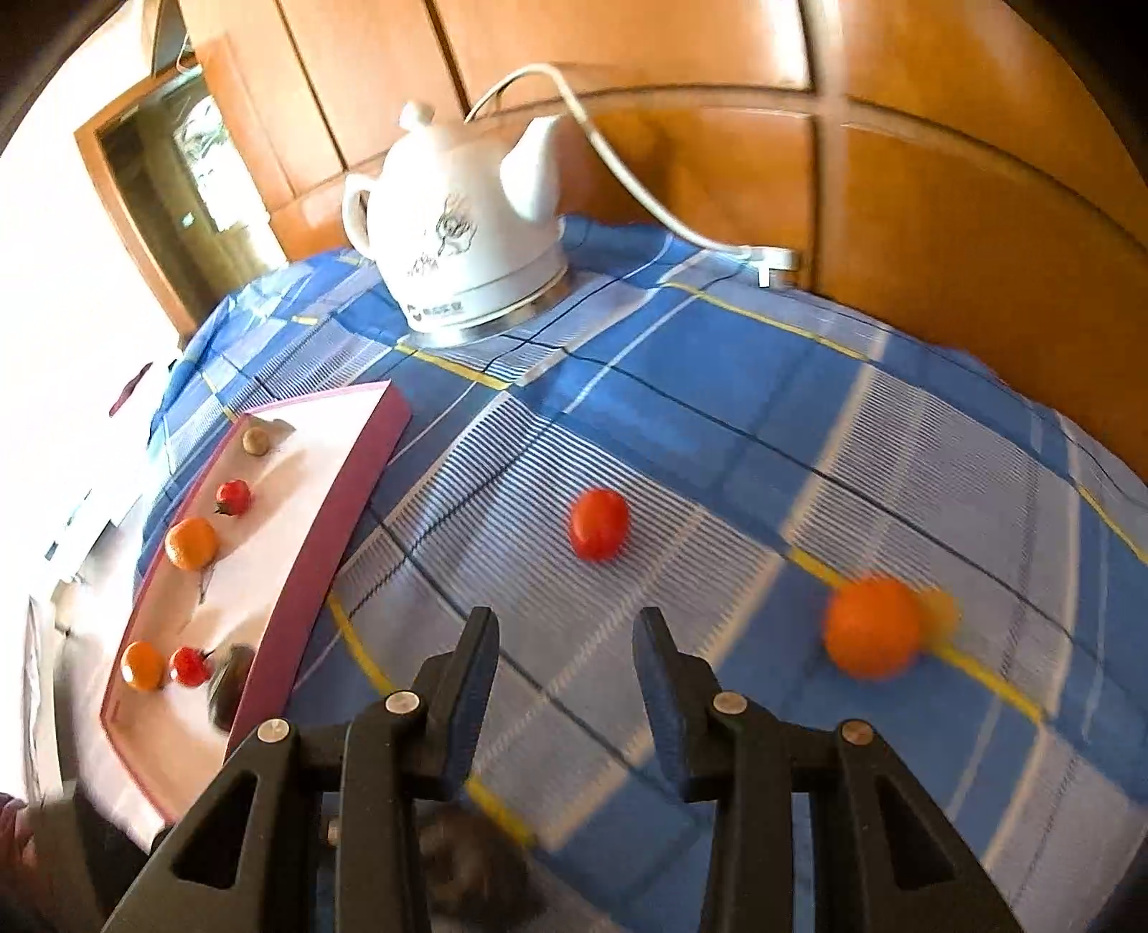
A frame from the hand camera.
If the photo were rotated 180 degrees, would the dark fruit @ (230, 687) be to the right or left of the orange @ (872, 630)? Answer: right
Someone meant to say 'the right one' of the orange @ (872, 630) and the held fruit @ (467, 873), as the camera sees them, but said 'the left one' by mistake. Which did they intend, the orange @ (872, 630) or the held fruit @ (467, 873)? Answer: the orange
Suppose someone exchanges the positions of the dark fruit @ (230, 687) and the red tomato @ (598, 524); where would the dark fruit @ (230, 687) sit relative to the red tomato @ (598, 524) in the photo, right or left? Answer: right
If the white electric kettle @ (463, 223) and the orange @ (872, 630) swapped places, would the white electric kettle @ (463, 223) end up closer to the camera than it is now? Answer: yes
